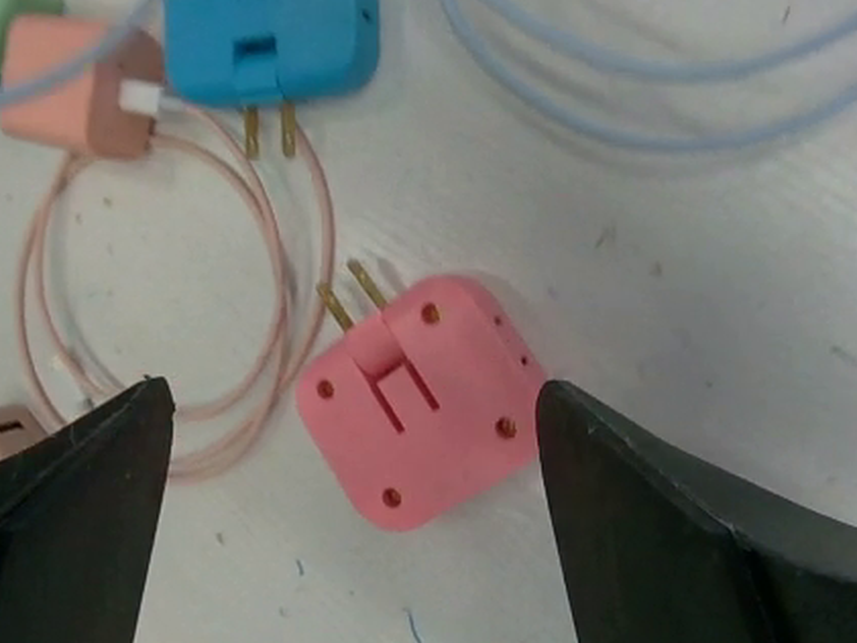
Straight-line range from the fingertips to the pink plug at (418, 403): 2.8 inches.
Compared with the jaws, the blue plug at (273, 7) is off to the left.
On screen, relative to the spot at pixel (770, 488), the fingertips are higher.
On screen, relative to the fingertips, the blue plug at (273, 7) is higher.
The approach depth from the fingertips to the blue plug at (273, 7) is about 5.0 inches.
